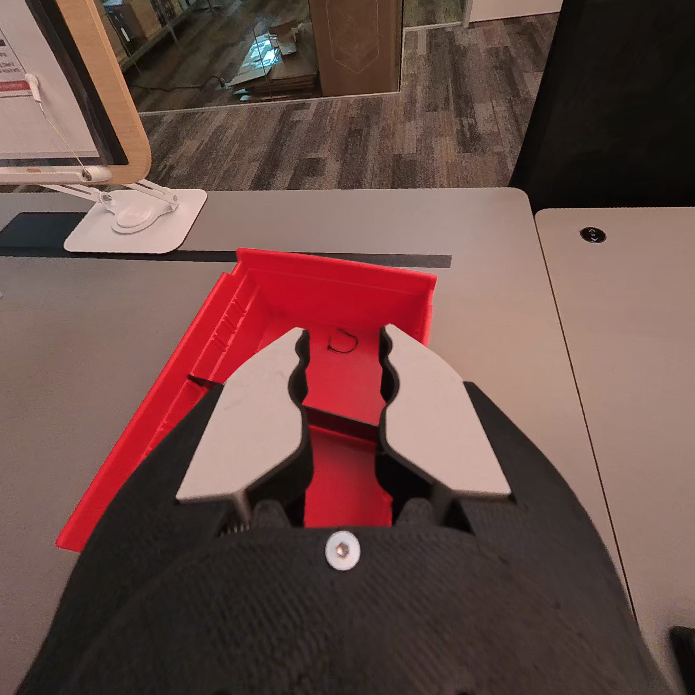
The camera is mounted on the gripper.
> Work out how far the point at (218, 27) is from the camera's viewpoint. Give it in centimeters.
352.4 centimeters
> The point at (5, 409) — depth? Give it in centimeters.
36.7 centimeters
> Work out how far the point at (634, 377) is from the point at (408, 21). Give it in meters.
4.156 meters
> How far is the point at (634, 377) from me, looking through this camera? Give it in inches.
13.2 inches
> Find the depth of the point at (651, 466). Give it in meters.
0.290 meters
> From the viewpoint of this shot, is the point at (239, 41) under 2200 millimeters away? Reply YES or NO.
NO
